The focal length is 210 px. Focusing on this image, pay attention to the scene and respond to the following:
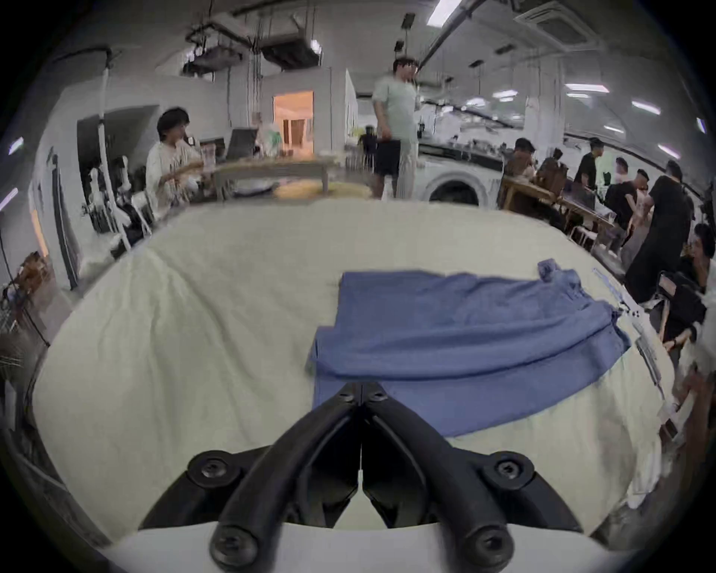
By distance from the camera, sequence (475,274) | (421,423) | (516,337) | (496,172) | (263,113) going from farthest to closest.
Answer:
(263,113) > (496,172) > (475,274) > (516,337) > (421,423)

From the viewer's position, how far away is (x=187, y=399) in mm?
172

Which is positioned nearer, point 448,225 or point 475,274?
point 475,274

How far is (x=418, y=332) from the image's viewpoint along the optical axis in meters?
0.268

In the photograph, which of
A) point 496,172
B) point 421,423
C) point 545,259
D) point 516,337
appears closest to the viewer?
point 421,423

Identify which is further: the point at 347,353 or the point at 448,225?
the point at 448,225

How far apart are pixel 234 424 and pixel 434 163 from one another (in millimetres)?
1327

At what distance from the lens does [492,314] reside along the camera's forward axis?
0.299 meters

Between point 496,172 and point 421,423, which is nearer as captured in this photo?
point 421,423

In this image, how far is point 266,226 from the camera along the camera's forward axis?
1.816ft

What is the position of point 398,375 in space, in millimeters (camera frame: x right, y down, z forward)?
(45, 98, 221)

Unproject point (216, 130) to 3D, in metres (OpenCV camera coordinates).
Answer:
(-3.409, -3.767, 3.426)

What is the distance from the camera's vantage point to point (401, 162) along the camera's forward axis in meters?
1.409

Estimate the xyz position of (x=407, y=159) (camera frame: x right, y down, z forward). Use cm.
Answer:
(32.1, -83.2, 119.6)

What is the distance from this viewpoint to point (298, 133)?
15.623 ft

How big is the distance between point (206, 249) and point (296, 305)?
1.125 feet

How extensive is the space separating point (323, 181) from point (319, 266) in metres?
0.898

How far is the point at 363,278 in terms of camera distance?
34.6 cm

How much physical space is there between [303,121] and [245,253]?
6243mm

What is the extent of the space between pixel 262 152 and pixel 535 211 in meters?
2.238

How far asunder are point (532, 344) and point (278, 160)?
105.0 centimetres

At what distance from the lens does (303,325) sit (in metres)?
0.276

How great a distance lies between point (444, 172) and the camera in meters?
1.048
